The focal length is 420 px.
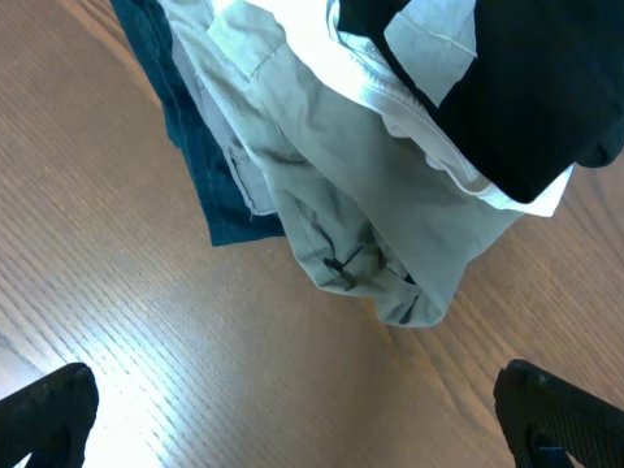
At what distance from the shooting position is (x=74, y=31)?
310mm

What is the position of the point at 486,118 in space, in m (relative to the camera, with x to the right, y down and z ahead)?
(0.094, -0.062, 0.230)

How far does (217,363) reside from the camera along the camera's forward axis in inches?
12.00

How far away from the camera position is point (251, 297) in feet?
1.031

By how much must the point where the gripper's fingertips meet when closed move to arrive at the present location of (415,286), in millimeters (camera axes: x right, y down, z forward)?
(66, -2, 159)

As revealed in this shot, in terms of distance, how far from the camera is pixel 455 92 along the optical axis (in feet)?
0.747

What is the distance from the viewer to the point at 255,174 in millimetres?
274

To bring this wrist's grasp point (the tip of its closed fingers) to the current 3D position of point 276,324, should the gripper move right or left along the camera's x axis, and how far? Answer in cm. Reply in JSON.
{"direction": "left", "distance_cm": 2.3}

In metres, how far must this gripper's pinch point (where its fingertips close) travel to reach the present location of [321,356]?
0.233

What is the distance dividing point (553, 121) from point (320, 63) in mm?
128

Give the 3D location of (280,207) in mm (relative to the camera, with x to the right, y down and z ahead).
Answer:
(-20, -17, 268)

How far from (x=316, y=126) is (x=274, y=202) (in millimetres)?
55

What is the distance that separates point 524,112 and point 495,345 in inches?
7.84

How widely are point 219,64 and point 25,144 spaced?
16.0 centimetres

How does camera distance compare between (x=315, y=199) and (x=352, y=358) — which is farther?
(x=352, y=358)

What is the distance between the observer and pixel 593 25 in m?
0.220

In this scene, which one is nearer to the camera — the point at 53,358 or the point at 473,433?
the point at 53,358

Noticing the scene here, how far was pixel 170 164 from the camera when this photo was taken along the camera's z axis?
1.026ft

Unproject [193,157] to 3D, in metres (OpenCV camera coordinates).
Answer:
(-0.086, -0.055, 0.302)

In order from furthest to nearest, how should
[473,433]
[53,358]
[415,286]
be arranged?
[473,433], [53,358], [415,286]

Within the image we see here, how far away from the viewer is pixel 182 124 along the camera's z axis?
0.303m

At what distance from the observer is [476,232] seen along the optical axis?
0.269 m

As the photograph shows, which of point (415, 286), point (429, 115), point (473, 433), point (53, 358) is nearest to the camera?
point (429, 115)

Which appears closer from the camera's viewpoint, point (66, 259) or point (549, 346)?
point (66, 259)

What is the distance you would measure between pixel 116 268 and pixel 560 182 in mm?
301

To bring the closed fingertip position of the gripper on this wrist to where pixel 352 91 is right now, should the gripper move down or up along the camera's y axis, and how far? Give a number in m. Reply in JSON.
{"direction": "up", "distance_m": 0.113}

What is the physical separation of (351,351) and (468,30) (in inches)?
8.96
